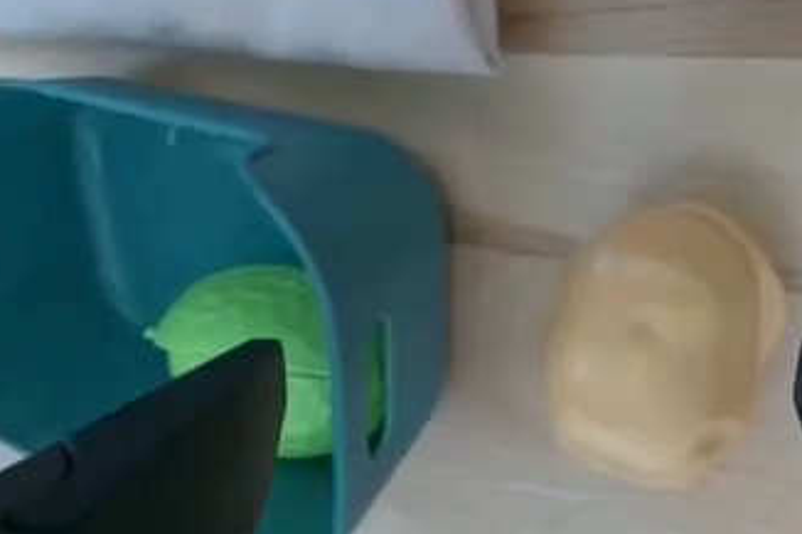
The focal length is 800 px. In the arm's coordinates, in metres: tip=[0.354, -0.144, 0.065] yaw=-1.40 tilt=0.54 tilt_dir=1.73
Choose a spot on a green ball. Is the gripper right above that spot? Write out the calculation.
Green ball: pixel (249, 303)
Where the gripper would land: (666, 268)
Gap right in the picture ≈ -0.101 m
Gap up in the picture ≈ -0.027 m
Picture right, in the arm's axes = (cos(yaw), sin(yaw)) = (cos(-1.40), sin(-1.40)) = (0.170, -0.985)
Picture up, in the arm's axes = (-sin(yaw), cos(yaw)) = (0.985, 0.170)
Move = gap right × picture right + gap up × picture up = -0.101 × (0.170, -0.985) + (-0.027) × (0.985, 0.170) = (-0.044, 0.095) m
Goal = tip + move = (0.354, -0.144) + (-0.044, 0.095) = (0.310, -0.049) m
Distance to move = √((-0.044)² + 0.095²) = 0.105 m
Lined up (within 0.02 m)? 0.105 ≥ 0.02, so no
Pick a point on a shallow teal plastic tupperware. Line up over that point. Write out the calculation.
Shallow teal plastic tupperware: pixel (143, 188)
Where the gripper would land: (666, 268)
Gap right in the picture ≈ -0.177 m
Gap up in the picture ≈ -0.015 m, ignoring height (the point only appears above the landing spot because of the viewpoint)
Picture right, in the arm's axes = (cos(yaw), sin(yaw)) = (cos(-1.40), sin(-1.40)) = (0.170, -0.985)
Picture up, in the arm's axes = (-sin(yaw), cos(yaw)) = (0.985, 0.170)
Move = gap right × picture right + gap up × picture up = -0.177 × (0.170, -0.985) + (-0.015) × (0.985, 0.170) = (-0.045, 0.172) m
Goal = tip + move = (0.354, -0.144) + (-0.045, 0.172) = (0.309, 0.028) m
Distance to move = √((-0.045)² + 0.172²) = 0.178 m
Lined up already (within 0.02 m)? 0.178 ≥ 0.02, so no
